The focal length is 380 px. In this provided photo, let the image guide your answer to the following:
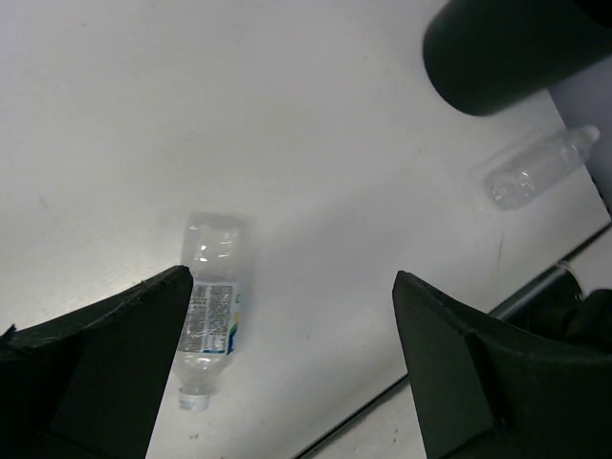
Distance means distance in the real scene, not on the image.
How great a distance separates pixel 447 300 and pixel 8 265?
1.409 feet

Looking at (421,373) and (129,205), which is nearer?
(421,373)

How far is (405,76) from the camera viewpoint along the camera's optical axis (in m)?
0.532

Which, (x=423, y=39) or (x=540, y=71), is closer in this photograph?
(x=540, y=71)

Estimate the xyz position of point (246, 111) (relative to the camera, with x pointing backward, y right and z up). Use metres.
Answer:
(-0.459, -0.073, 0.149)

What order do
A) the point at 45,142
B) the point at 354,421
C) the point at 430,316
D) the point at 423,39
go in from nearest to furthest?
the point at 430,316 → the point at 45,142 → the point at 354,421 → the point at 423,39

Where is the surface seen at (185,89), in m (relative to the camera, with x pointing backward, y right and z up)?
(-0.441, -0.143, 0.170)

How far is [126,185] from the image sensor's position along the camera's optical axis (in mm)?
411

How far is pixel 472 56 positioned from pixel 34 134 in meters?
0.514

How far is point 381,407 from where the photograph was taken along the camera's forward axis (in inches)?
18.29

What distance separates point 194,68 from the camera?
0.447 metres

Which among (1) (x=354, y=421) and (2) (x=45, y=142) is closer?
(2) (x=45, y=142)

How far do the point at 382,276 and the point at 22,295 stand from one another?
400mm

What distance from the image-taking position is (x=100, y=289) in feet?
1.289

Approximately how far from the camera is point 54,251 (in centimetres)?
38.4

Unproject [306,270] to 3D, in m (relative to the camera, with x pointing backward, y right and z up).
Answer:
(-0.459, 0.001, -0.045)

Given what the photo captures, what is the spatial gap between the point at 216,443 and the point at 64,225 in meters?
0.285

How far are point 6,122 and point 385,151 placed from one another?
1.433 ft

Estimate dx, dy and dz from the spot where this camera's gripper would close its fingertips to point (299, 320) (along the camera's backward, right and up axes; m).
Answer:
(-0.301, -0.001, -0.088)

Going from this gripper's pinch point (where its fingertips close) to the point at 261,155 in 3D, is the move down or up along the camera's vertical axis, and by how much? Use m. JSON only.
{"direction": "up", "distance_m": 0.111}

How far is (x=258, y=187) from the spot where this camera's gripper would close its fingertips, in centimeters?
31.7

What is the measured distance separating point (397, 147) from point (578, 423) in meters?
0.491

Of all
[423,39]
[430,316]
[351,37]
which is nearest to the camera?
[430,316]

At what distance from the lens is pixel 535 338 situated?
0.267ft

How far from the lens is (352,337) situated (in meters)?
0.467

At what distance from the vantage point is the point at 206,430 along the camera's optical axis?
407 millimetres

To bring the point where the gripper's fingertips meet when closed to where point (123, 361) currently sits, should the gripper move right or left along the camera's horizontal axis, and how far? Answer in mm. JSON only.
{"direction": "left", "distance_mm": 41}
